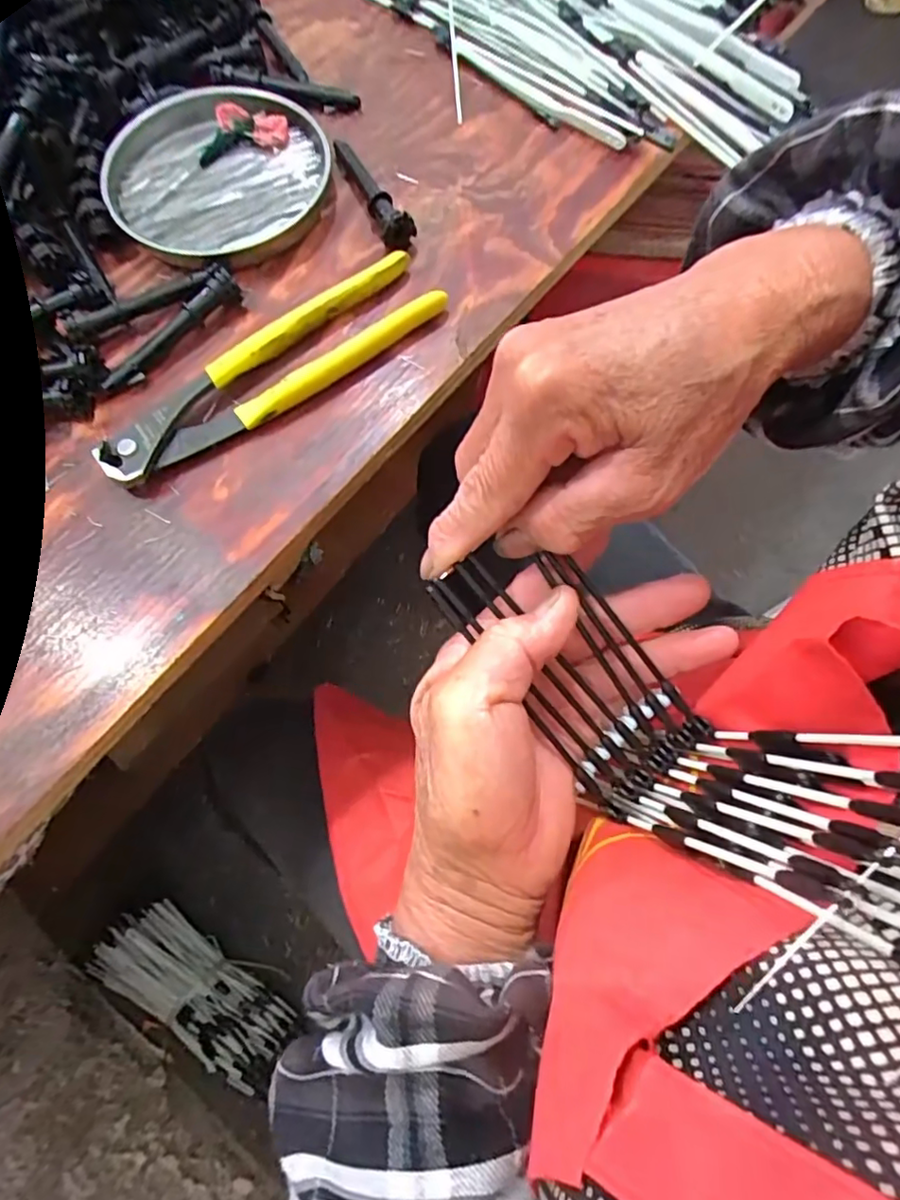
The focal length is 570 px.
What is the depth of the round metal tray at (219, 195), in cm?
35.4
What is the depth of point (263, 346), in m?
0.306
